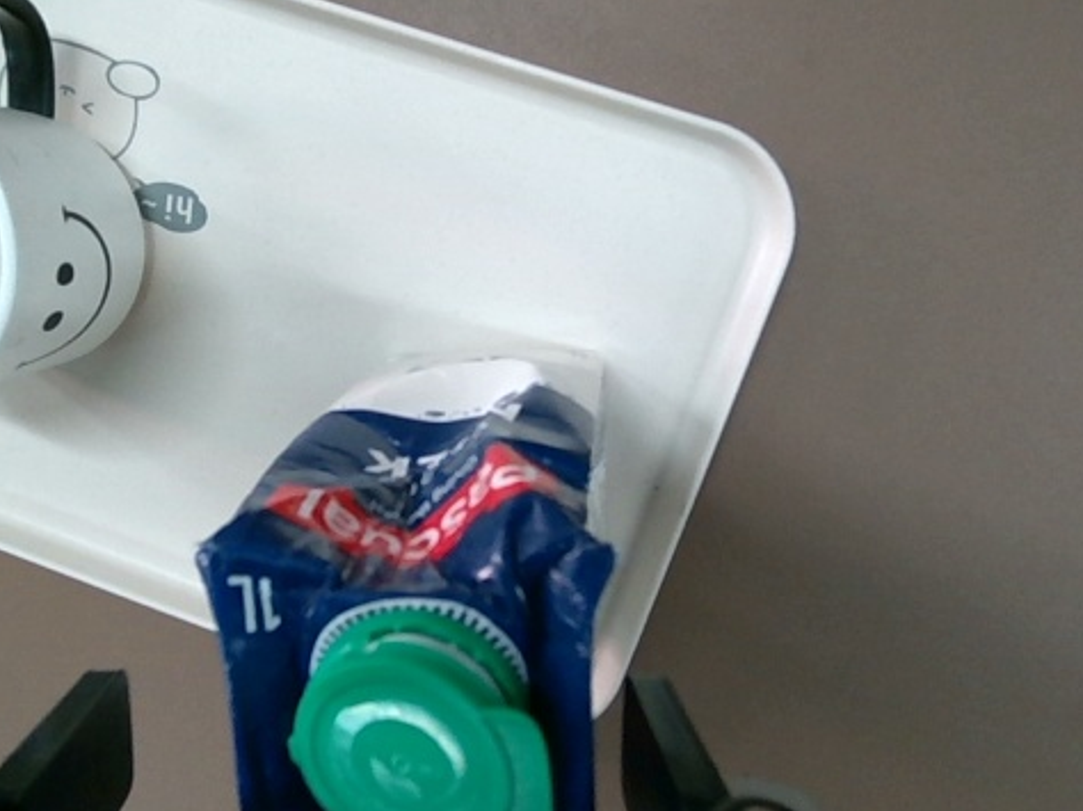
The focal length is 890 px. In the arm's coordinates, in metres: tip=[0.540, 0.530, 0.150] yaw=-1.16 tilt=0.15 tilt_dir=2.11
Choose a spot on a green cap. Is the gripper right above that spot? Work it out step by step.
Green cap: at (416, 748)
Spot straight below the gripper: (386, 702)
Offset right in the picture ≈ 0.014 m
Offset up in the picture ≈ 0.020 m (measured parallel to the ground, though from here the point appears below the landing spot)
Picture right, in the arm's axes = (cos(yaw), sin(yaw)) = (cos(-1.16), sin(-1.16)) = (0.399, -0.917)
Picture up, in the arm's axes = (-sin(yaw), cos(yaw)) = (0.917, 0.399)
Move = offset right × picture right + offset up × picture up = 0.014 × (0.399, -0.917) + 0.020 × (0.917, 0.399) = (0.024, -0.005) m
Goal = tip + move = (0.540, 0.530) + (0.024, -0.005) = (0.564, 0.525) m
Distance to move = √(0.024² + (-0.005)²) = 0.025 m
Lined up (within 0.02 m)? 0.025 ≥ 0.02, so no
